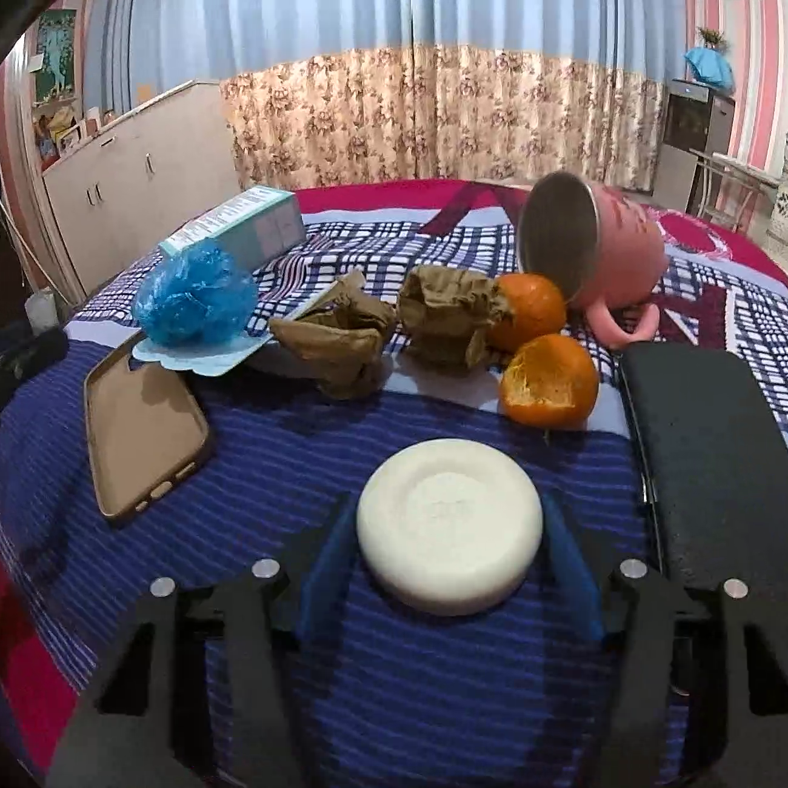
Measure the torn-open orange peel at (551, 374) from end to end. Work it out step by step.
True size: about 3.9 cm
Opposite edges: (538, 428), (561, 334)
Apparent size = sqrt((561 - 538)^2 + (428 - 334)^2) = 97 px
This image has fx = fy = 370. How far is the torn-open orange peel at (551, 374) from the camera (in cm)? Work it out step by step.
Depth = focal length * true size / apparent size = 370 * 3.9 / 97 = 14.9 cm
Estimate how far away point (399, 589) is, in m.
0.097
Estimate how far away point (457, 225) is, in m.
0.269
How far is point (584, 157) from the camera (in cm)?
204.4
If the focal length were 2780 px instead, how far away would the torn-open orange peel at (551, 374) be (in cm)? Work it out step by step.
Depth = focal length * true size / apparent size = 2780 * 3.9 / 97 = 111.8 cm
